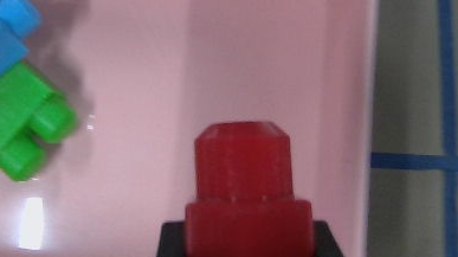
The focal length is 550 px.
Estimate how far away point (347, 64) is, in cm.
31.3
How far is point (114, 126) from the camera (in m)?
0.376
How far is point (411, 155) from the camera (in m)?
0.362
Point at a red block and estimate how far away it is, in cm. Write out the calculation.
Pixel: (250, 235)
Edges: (186, 231), (313, 231)
Size in the image = 313 − 186 = 127 px
Physical size ≈ 3.1 cm
Distance = focal length × physical size ÷ size in the image = 550 × 3.1 ÷ 127 = 13.4 cm
